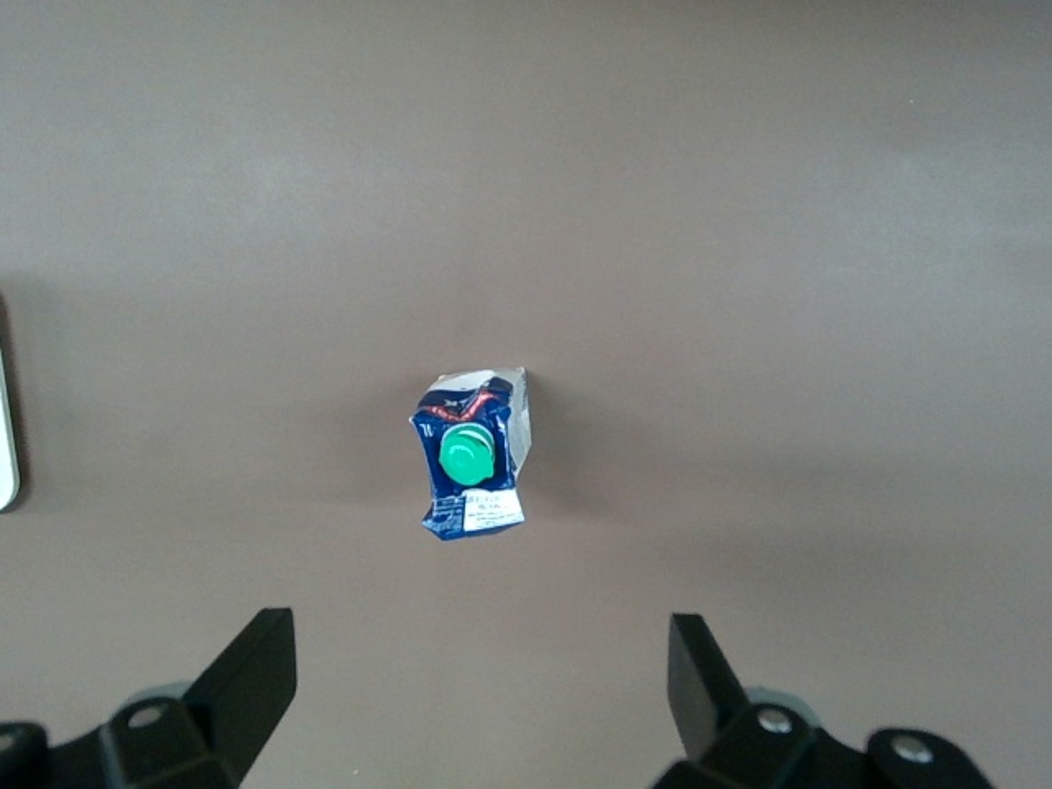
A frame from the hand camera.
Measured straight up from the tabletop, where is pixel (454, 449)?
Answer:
20.6 centimeters
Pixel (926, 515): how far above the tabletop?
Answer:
0.0 centimeters
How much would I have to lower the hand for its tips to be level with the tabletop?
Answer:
39.4 centimeters
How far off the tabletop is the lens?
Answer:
54.5 centimeters
